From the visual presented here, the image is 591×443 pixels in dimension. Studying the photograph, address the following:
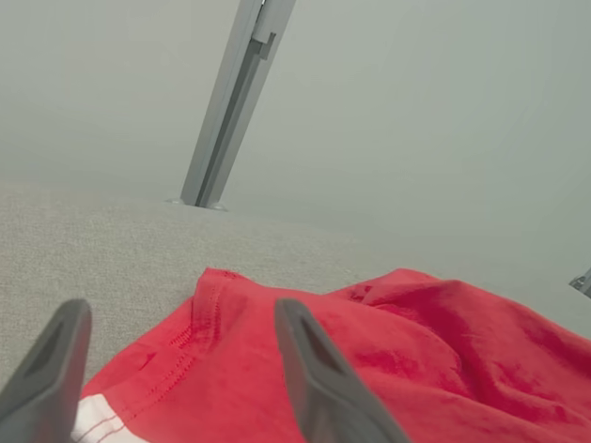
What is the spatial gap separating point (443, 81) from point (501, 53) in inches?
3.85

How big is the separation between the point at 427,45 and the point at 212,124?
0.334 meters

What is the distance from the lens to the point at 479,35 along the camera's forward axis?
76.2cm

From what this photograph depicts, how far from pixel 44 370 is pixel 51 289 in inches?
7.01

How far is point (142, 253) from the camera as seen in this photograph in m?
0.300

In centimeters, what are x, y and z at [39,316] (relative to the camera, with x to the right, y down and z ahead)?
(-12.6, 4.8, 20.9)

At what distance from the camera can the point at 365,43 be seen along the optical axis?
2.291 ft

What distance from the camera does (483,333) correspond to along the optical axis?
26.7cm

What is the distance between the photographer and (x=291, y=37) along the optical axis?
0.653 m

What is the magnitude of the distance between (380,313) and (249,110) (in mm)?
480

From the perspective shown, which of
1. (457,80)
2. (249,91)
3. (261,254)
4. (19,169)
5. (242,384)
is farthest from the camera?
(457,80)

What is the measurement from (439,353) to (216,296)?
4.65 inches

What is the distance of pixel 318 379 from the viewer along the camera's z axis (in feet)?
0.269

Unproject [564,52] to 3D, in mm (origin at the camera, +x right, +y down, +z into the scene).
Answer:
(414, -265, 834)

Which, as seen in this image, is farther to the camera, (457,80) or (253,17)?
(457,80)

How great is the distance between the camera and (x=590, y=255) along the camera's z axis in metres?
1.148

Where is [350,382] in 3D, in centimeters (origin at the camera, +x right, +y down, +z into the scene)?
(0.9, 2.8, 8.2)

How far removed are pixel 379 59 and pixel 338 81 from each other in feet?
0.212

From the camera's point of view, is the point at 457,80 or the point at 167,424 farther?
the point at 457,80

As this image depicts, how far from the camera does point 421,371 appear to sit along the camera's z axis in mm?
245

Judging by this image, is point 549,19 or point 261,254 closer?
point 261,254

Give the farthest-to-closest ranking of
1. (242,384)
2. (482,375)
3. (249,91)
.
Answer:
(249,91) → (482,375) → (242,384)

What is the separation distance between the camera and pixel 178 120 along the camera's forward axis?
634 millimetres
